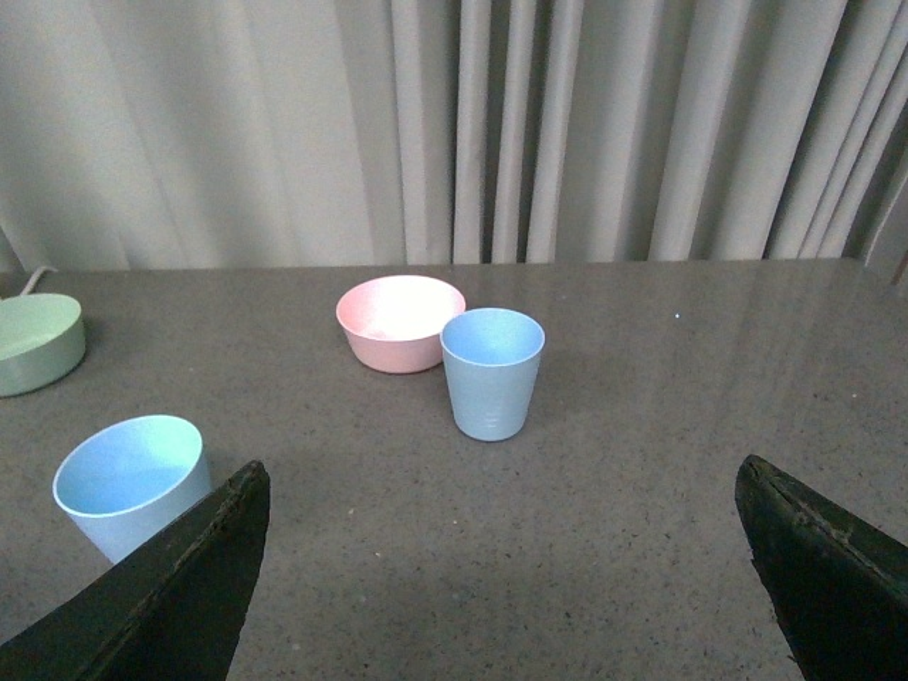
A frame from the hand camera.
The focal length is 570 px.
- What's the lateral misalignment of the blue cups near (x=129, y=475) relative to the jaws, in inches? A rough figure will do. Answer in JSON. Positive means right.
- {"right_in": -8}
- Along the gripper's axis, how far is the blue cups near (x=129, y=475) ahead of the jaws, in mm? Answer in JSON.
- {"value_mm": 188}
